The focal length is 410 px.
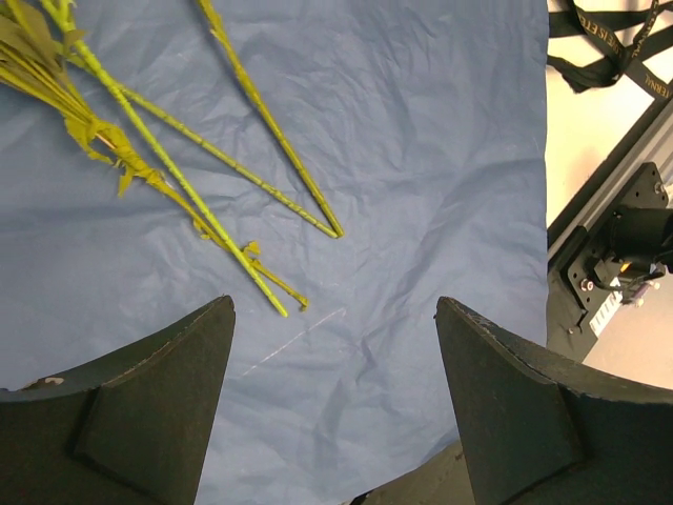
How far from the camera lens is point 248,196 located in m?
0.301

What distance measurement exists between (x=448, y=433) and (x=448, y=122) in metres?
0.294

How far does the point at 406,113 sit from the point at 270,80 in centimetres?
11.8

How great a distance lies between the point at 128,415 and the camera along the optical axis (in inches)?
3.01

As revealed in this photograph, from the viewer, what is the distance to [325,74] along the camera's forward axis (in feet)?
1.036

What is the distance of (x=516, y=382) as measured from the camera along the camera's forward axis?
84 millimetres

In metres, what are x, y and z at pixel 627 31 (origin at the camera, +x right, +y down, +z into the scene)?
(0.324, -0.256, 0.459)

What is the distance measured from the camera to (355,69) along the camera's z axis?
32.6 cm

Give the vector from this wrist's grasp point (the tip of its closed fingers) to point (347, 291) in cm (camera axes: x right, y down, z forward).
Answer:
(0.9, 1.0, 19.6)

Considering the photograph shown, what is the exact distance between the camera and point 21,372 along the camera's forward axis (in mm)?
252

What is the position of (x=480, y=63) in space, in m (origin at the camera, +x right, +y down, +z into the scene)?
(0.127, -0.176, 0.369)

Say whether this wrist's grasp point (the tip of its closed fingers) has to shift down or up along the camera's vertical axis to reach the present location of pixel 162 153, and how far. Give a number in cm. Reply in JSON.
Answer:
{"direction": "up", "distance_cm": 8.4}

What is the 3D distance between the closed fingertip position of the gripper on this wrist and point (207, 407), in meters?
0.054

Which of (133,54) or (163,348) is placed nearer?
(163,348)

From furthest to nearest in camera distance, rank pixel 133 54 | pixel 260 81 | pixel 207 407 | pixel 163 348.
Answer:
pixel 260 81 > pixel 133 54 > pixel 207 407 > pixel 163 348

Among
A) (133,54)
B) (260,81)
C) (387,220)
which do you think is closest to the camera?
(133,54)

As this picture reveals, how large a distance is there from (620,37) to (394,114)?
0.318 metres

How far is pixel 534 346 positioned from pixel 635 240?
451 millimetres

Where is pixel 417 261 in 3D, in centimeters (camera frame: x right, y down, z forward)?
(7.1, 0.2, 37.1)

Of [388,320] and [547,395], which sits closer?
[547,395]

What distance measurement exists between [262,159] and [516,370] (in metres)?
0.256

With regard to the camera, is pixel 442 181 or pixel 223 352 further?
pixel 442 181

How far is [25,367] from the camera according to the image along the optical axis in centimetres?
25.3

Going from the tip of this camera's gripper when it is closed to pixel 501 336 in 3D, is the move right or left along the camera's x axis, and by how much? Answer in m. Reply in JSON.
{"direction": "right", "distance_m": 0.042}

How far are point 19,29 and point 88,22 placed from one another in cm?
6.2

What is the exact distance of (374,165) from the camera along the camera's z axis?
34.4 centimetres

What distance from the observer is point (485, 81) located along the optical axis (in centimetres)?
37.4
